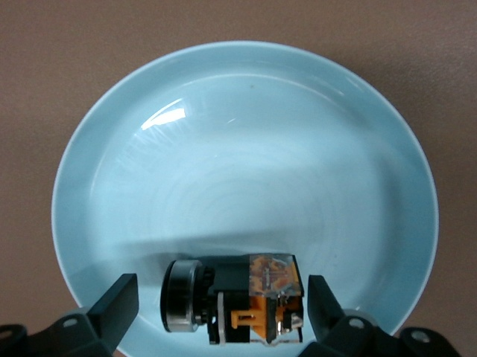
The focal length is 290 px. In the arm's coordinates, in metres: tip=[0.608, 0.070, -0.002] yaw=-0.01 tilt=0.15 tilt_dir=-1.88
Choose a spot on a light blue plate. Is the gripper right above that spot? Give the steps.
Light blue plate: pixel (229, 148)
Going straight down, the gripper lands at: (222, 290)
Gap right in the image ≈ 0.007 m
Gap up in the image ≈ 0.081 m
Image right, in the arm's axes = (cos(yaw), sin(yaw)) = (cos(-0.01), sin(-0.01)) = (1.000, -0.010)
Image up, in the arm's axes = (-sin(yaw), cos(yaw)) = (0.010, 1.000)
Move = gap right × image right + gap up × image up = 0.007 × (1.000, -0.010) + 0.081 × (0.010, 1.000) = (0.008, 0.081) m
Goal = tip + move = (0.608, 0.070) + (0.008, 0.081) = (0.616, 0.151) m
Length of the move = √(0.008² + 0.081²) = 0.081 m
Lined up (within 0.02 m)? 0.081 ≥ 0.02, so no
